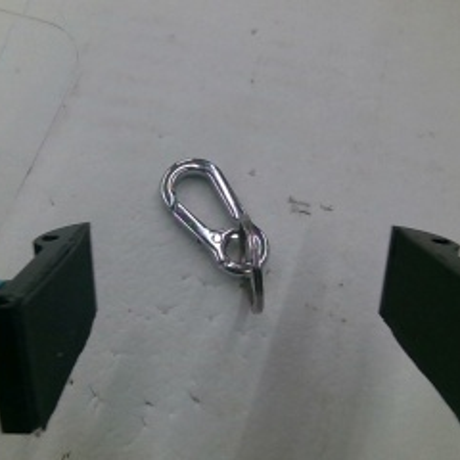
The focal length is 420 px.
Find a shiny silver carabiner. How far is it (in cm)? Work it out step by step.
Location: (215, 240)
Opposite edges: (173, 165), (262, 271)
Size in pixels = √((262 − 173)² + (271 − 165)²) = 138 px
True size ≈ 5.0 cm
Distance = focal length × true size ÷ size in pixels = 420 × 5.0 ÷ 138 = 15.2 cm
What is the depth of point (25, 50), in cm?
17.8
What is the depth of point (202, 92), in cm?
16.8
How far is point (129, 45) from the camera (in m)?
0.18
